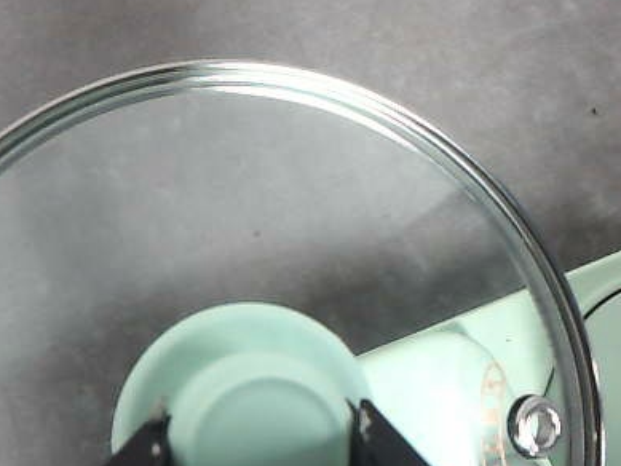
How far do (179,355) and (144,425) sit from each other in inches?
0.62

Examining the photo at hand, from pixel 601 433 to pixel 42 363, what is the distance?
0.298m

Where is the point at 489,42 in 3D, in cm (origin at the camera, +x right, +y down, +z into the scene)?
(11.0, -11.8, 46.4)

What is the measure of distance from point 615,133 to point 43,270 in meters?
0.348

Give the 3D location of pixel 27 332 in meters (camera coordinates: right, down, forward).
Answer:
(-0.151, 0.053, 0.377)

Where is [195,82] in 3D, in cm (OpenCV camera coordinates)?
(-2.5, -3.3, 15.9)

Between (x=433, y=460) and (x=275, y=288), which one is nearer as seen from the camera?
(x=433, y=460)

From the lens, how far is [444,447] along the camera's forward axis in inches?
10.59

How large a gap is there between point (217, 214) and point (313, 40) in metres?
0.126

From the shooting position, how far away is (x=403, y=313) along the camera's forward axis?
412mm

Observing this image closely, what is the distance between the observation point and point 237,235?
409mm

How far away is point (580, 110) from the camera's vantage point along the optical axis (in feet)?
1.511

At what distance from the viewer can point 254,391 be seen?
0.356ft

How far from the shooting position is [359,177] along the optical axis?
42.8 centimetres

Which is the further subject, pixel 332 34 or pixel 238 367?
pixel 332 34

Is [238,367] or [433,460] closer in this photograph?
[238,367]

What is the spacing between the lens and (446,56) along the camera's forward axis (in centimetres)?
45.7

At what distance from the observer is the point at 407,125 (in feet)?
0.562

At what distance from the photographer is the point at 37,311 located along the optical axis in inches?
14.99

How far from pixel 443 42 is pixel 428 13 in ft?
0.069

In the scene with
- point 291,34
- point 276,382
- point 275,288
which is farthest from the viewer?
point 291,34

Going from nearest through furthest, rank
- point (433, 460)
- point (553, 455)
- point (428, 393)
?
point (553, 455) < point (433, 460) < point (428, 393)

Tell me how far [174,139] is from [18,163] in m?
0.262
